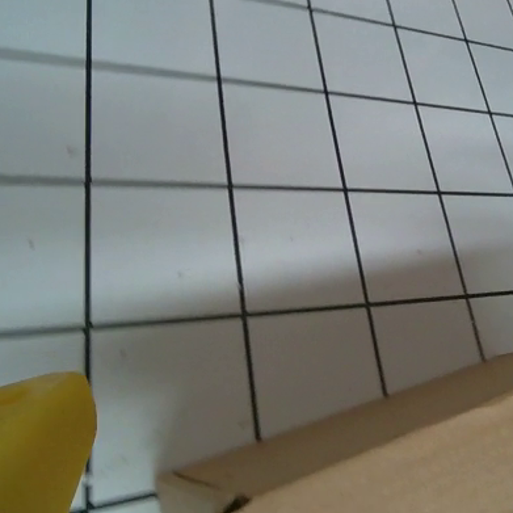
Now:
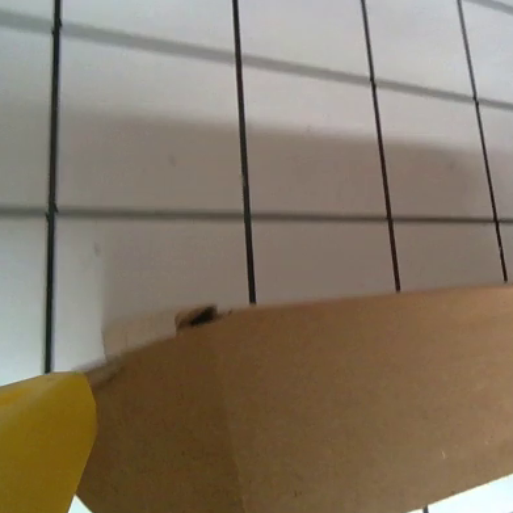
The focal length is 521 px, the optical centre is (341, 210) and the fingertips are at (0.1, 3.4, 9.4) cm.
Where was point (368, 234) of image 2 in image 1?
[350, 328]
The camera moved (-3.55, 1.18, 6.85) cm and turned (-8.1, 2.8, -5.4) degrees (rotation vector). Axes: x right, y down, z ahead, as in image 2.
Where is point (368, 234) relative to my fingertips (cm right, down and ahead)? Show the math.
Same point in image 1: (350, 328)
Lens distortion: small
Corrected for the turn = (350, 328) rotated by (8.1, -2.8, 5.4) degrees = (317, 252)
Disparity in x = 317 - 368 = -51 px
Pixels from centre = 317 - 341 = -24 px
Depth = (focal length * move right - pixels from centre * move ahead) / disparity = (521 * (-3.55) - (-24) * 6.85) / (-51) = (-1849.55 - (-164.4)) / (-51) = -1685.15 / (-51) = 33.0 cm
Right of the camera = (x - centre x) * depth / focal length = (368 - 341) * 33.0 / 521 = 1.7 cm
Down from the camera = (y - centre y) * depth / focal length = (234 - 210) * 33.0 / 521 = 1.5 cm
Offset = (right, down, depth) - fingertips = (1.7, 1.5, 33.0) - (0.1, 3.4, 9.4) = (1.6, -1.9, 23.6) cm
Between the fingers? no
